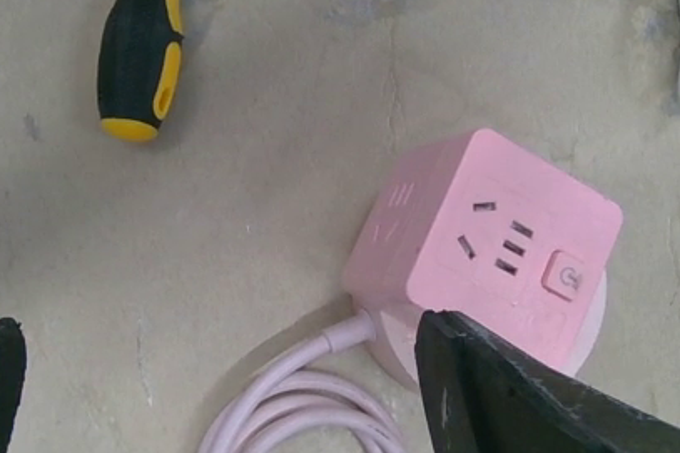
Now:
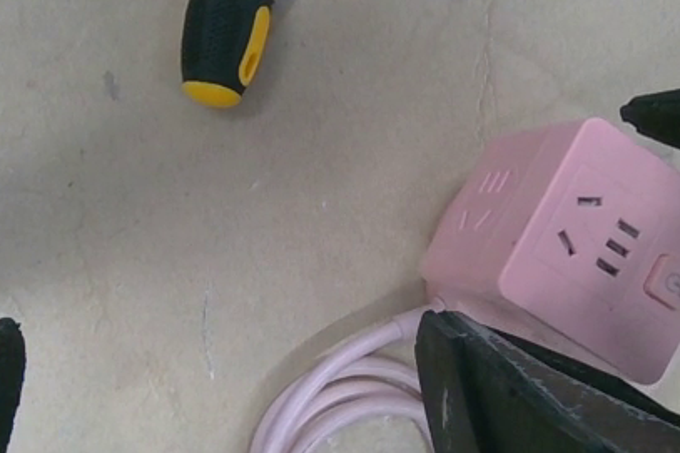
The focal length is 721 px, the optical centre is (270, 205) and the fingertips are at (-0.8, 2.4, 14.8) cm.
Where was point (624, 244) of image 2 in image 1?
[520, 244]
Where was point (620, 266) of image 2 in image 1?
[518, 265]
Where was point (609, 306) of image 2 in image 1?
[511, 303]
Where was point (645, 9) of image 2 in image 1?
[537, 23]
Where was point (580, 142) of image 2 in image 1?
[471, 152]
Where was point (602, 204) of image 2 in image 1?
[496, 208]
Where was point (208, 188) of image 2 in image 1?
[133, 220]
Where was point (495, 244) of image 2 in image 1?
[403, 254]
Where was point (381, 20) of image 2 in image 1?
[290, 49]
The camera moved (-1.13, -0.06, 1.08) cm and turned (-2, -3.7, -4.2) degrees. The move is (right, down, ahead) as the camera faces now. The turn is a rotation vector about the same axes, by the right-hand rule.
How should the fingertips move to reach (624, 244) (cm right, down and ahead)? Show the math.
Match in image 1: (520, 244)
Lens distortion: small
Corrected for the turn = (520, 244) rotated by (2, 3.7, 4.2) degrees = (570, 240)
Parallax in x = 570 − 624 = -54 px
Pixels from centre = 570 − 270 = 300 px
Depth = (focal length × move right − pixels from centre × move ahead) / parallax = (721 × (-1.13) − 300 × 1.08) / (-54) = (-814.73 − 324) / (-54) = -1138.73 / (-54) = 21.1 cm
Right of the camera = (x − centre x) × depth / focal length = (624 − 270) × 21.1 / 721 = 10.4 cm
Down from the camera = (y − centre y) × depth / focal length = (244 − 205) × 21.1 / 721 = 1.1 cm
From the fingertips = (right, down, depth) − fingertips = (10.4, 1.1, 21.1) − (-0.8, 2.4, 14.8) = (11.2, -1.3, 6.3) cm
Between the fingers? no
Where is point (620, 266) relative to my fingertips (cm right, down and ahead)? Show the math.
Match in image 1: (518, 265)
Lens distortion: small
Corrected for the turn = (518, 265) rotated by (2, 3.7, 4.2) degrees = (566, 261)
Parallax in x = 566 − 620 = -54 px
Pixels from centre = 566 − 270 = 296 px
Depth = (focal length × move right − pixels from centre × move ahead) / parallax = (721 × (-1.13) − 296 × 1.08) / (-54) = (-814.73 − 319.68) / (-54) = -1134.41 / (-54) = 21.0 cm
Right of the camera = (x − centre x) × depth / focal length = (620 − 270) × 21.0 / 721 = 10.2 cm
Down from the camera = (y − centre y) × depth / focal length = (266 − 205) × 21.0 / 721 = 1.8 cm
From the fingertips = (right, down, depth) − fingertips = (10.2, 1.8, 21.0) − (-0.8, 2.4, 14.8) = (11.0, -0.6, 6.2) cm
Between the fingers? no
